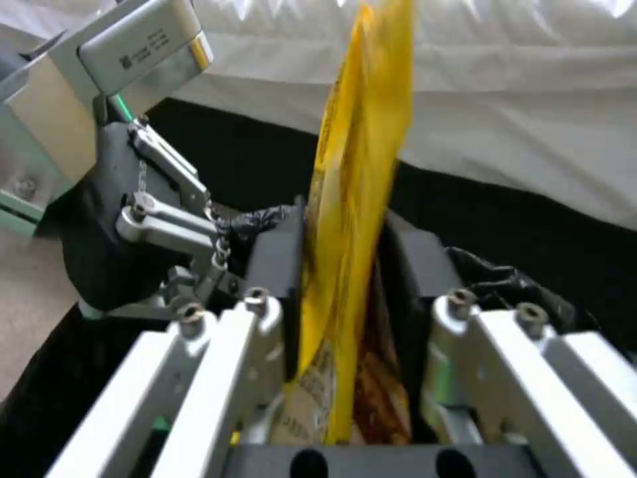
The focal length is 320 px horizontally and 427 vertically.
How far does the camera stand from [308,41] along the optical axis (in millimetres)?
362

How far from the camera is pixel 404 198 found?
1.442 ft

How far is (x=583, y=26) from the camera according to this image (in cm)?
30.4

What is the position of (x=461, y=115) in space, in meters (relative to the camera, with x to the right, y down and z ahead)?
(0.164, -0.106, 0.369)

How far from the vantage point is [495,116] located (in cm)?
36.1

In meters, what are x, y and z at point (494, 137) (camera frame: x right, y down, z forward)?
(0.202, -0.087, 0.369)

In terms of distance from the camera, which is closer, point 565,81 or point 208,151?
point 565,81

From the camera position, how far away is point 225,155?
1.616ft

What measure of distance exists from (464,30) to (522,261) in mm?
235

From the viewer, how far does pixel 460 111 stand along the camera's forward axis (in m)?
0.368

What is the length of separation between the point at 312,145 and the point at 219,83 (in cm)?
13.6

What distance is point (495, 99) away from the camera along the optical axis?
35.5 centimetres

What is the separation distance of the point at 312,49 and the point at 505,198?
27.1cm

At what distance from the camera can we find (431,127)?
0.383m

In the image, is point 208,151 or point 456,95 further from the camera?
point 208,151

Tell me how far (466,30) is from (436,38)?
29 mm

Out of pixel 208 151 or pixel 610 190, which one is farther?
pixel 208 151

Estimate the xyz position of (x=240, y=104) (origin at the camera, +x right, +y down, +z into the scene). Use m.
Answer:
(-0.104, -0.134, 0.431)

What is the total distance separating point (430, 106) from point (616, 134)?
19.1 cm

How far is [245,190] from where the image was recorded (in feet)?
1.659

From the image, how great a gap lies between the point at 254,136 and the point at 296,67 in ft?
0.385
